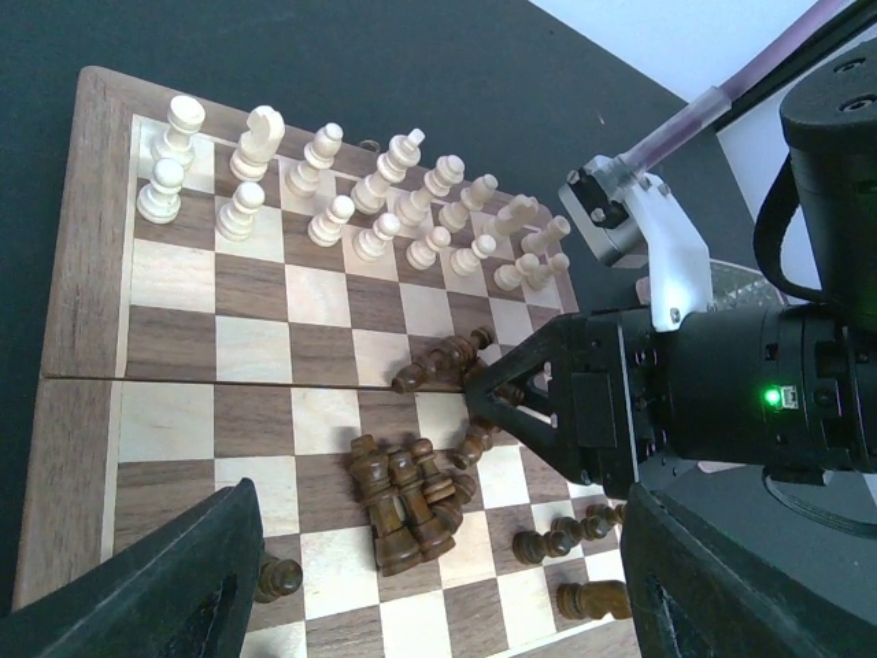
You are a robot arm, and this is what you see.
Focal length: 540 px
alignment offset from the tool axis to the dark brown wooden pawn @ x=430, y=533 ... Left 0.6 cm / down 9.7 cm.
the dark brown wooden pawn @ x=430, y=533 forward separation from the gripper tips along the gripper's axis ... 8.9 cm.
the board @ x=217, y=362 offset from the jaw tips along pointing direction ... 11.0 cm.
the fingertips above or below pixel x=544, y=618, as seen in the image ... Above.
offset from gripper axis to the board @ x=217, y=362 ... Left 9.0 cm / down 3.0 cm.
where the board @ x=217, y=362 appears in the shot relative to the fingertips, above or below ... Above.
